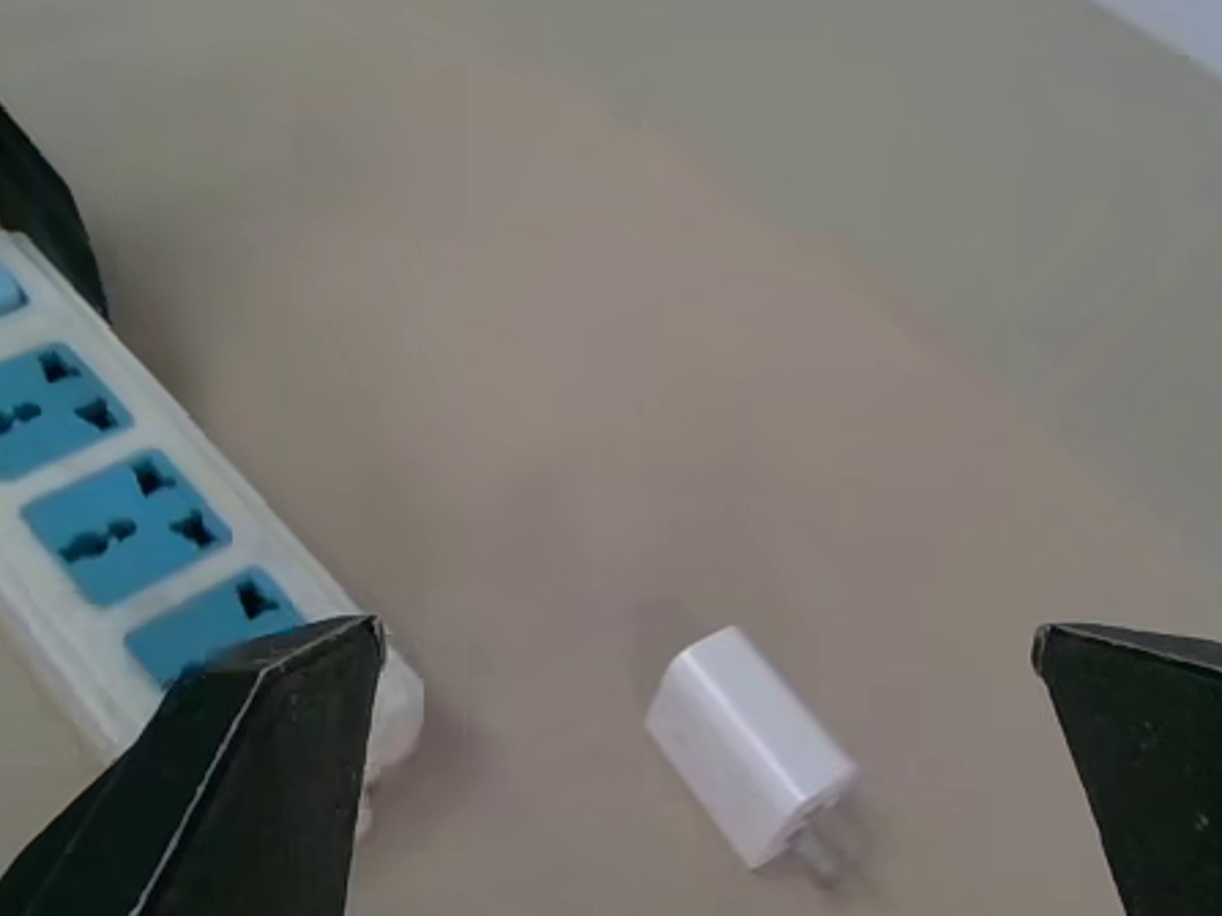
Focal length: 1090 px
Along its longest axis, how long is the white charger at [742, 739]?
6.5cm

